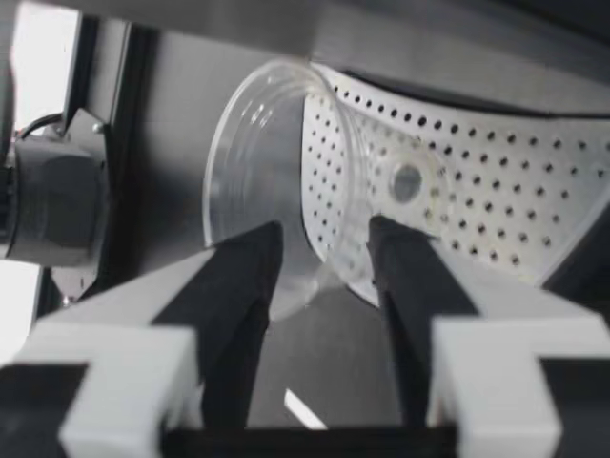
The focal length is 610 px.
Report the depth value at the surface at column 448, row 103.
9.5 in
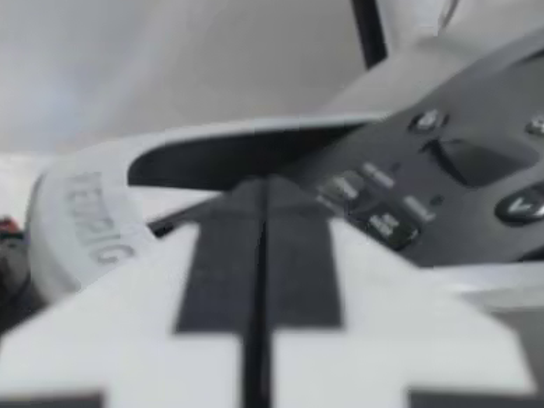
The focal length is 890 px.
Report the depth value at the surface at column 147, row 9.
35.3 in
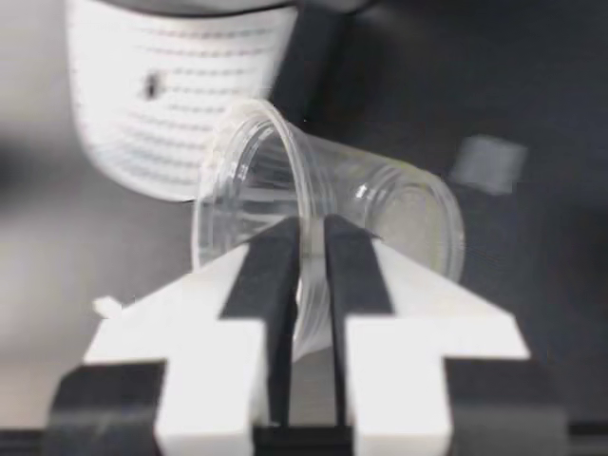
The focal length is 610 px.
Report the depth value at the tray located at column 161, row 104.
12.1 in
